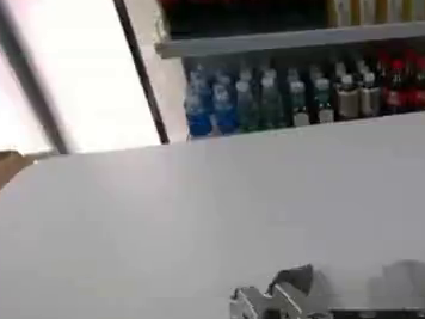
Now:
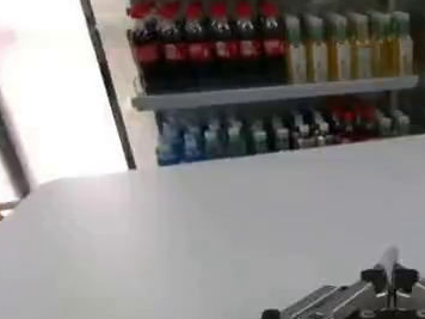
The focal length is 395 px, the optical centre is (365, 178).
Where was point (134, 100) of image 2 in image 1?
[157, 46]
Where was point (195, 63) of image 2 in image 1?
[223, 2]
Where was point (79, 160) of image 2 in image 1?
[108, 110]
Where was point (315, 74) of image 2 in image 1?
[361, 15]
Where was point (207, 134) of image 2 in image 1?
[238, 85]
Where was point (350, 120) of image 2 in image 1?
[398, 69]
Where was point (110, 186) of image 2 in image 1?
[113, 175]
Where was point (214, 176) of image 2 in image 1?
[252, 161]
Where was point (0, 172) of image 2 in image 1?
[30, 121]
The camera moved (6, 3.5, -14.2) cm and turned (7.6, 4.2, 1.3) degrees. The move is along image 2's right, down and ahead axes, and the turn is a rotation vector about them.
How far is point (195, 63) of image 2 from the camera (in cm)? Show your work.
In image 1: (223, 2)
Lens distortion: small
Corrected for the turn = (223, 2) rotated by (-7.6, -4.2, -1.3) degrees = (194, 61)
Shift in y = 61 - 63 = -2 px, too small to triangulate
Estimated depth ≈ 116.0 cm
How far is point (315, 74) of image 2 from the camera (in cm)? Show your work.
In image 1: (361, 15)
Lens distortion: small
Corrected for the turn = (361, 15) rotated by (-7.6, -4.2, -1.3) degrees = (330, 73)
Shift in x = 330 - 315 = 15 px
Pixels from centre = 330 - 365 = -35 px
Depth = (focal length * move right - pixels from centre * move ahead) / shift = (395 * 6 - (-35) * (-14.2)) / 15 = (2370 - 497) / 15 = 1873 / 15 = 124.9 cm
